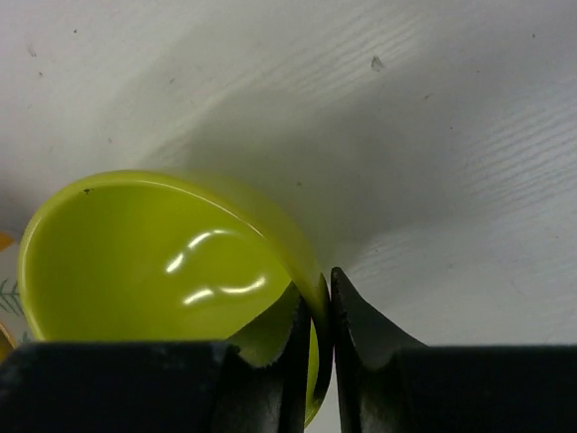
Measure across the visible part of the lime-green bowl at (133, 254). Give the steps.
Real span: about 10.2 cm
Edge pixels: (28, 226), (327, 318)
Span in the image = sqrt((327 - 28)^2 + (318 - 226)^2) = 313 px
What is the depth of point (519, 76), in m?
0.127
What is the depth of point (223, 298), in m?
0.175
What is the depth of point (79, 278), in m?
0.148
